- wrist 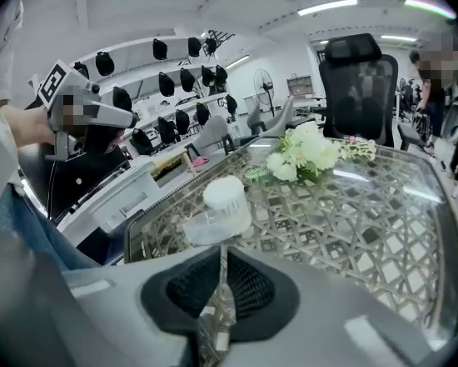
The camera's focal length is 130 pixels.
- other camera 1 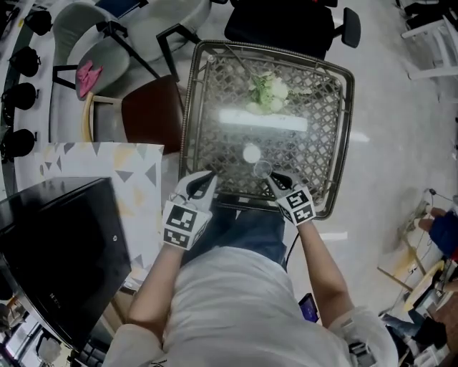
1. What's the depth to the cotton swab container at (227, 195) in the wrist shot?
Roughly 152 millimeters.
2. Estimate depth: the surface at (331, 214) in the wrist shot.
Roughly 165 millimeters.
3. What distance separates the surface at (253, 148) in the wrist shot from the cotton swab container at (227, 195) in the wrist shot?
Roughly 378 millimeters.
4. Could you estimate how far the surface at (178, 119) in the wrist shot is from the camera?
Roughly 1082 millimeters.
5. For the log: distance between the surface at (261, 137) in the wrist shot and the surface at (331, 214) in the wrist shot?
Roughly 451 millimeters.
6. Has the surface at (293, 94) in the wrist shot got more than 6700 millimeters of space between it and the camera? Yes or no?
No.
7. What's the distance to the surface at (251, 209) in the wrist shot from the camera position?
Roughly 233 millimeters.
